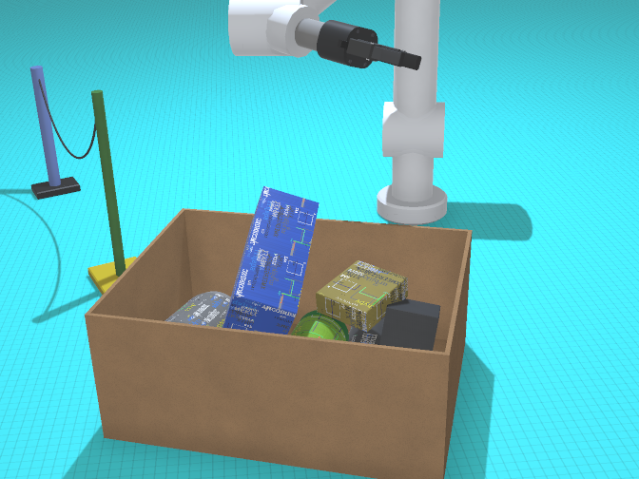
Relative to the camera, the point at (365, 233) sits at a depth of 116.8 cm.
The camera sees the point at (578, 111) at a depth of 212.7 cm.
The vector from the point at (380, 306) to the box at (361, 295) has a length of 2.6 cm.
When the point at (628, 105) and the point at (380, 306) are compared by distance to the camera, the closer is the point at (380, 306).
The real-world distance between the point at (588, 42) and the point at (628, 105) is approximately 66.6 cm.
From the lens, the box at (361, 295) is about 103.9 cm away.
In this image, the depth of the point at (397, 271) is roughly 118.2 cm.
Between the point at (588, 42) and the point at (106, 371), the one closer to the camera is the point at (106, 371).
